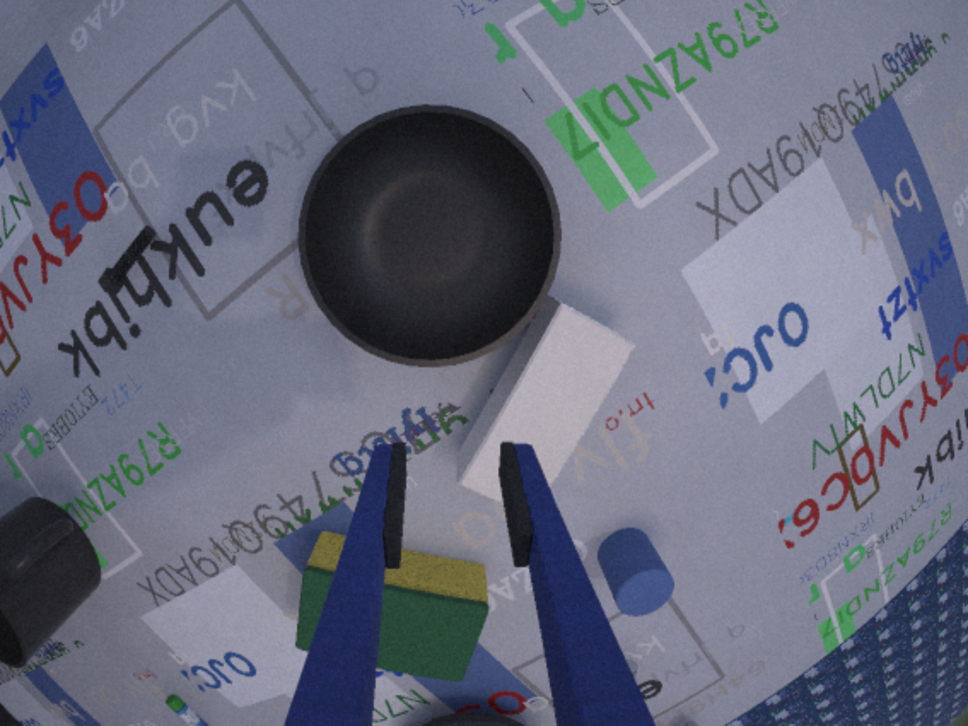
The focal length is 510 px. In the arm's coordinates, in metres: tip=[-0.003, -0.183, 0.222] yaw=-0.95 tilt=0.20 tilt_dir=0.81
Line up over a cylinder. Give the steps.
Cylinder: at (634, 573)
Where the gripper would land: (454, 333)
Error right in the image ≈ 0.084 m
Error up in the image ≈ -0.109 m
Image right, in the arm's axes = (cos(yaw), sin(yaw)) = (cos(-0.95), sin(-0.95)) = (0.582, -0.813)
Image up, in the arm's axes = (-sin(yaw), cos(yaw)) = (0.813, 0.582)
Move = error right × image right + error up × image up = 0.084 × (0.582, -0.813) + (-0.109) × (0.813, 0.582) = (-0.040, -0.132) m
New position = tip + move = (-0.003, -0.183) + (-0.040, -0.132) = (-0.043, -0.315) m
Distance to move = √((-0.040)² + (-0.132)²) = 0.138 m
Lined up before moving (within 0.02 m)? 0.138 ≥ 0.02, so no
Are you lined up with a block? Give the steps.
Block: at (545, 395)
Where the gripper would land: (454, 333)
Error right in the image ≈ 0.036 m
Error up in the image ≈ -0.022 m
Image right, in the arm's axes = (cos(yaw), sin(yaw)) = (cos(-0.95), sin(-0.95)) = (0.582, -0.813)
Image up, in the arm's axes = (-sin(yaw), cos(yaw)) = (0.813, 0.582)
Move = error right × image right + error up × image up = 0.036 × (0.582, -0.813) + (-0.022) × (0.813, 0.582) = (0.003, -0.042) m
New position = tip + move = (-0.003, -0.183) + (0.003, -0.042) = (0.000, -0.225) m
Distance to move = √(0.003² + (-0.042)²) = 0.042 m
Lined up (within 0.02 m)? 0.042 ≥ 0.02, so no
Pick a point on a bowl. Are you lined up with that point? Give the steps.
Bowl: at (429, 236)
Where the gripper would land: (454, 333)
Error right in the image ≈ -0.011 m
Error up in the image ≈ 0.040 m
Image right, in the arm's axes = (cos(yaw), sin(yaw)) = (cos(-0.95), sin(-0.95)) = (0.582, -0.813)
Image up, in the arm's axes = (-sin(yaw), cos(yaw)) = (0.813, 0.582)
Move = error right × image right + error up × image up = -0.011 × (0.582, -0.813) + 0.040 × (0.813, 0.582) = (0.026, 0.032) m
New position = tip + move = (-0.003, -0.183) + (0.026, 0.032) = (0.023, -0.151) m
Distance to move = √(0.026² + 0.032²) = 0.041 m
Lined up (within 0.02 m)? 0.041 ≥ 0.02, so no
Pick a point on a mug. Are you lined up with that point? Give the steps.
Mug: at (33, 591)
Where the gripper would land: (454, 333)
Error right in the image ≈ -0.234 m
Error up in the image ≈ -0.144 m
Image right, in the arm's axes = (cos(yaw), sin(yaw)) = (cos(-0.95), sin(-0.95)) = (0.582, -0.813)
Image up, in the arm's axes = (-sin(yaw), cos(yaw)) = (0.813, 0.582)
Move = error right × image right + error up × image up = -0.234 × (0.582, -0.813) + (-0.144) × (0.813, 0.582) = (-0.253, 0.106) m
New position = tip + move = (-0.003, -0.183) + (-0.253, 0.106) = (-0.256, -0.077) m
Distance to move = √((-0.253)² + 0.106²) = 0.274 m
Lined up (within 0.02 m)? 0.274 ≥ 0.02, so no
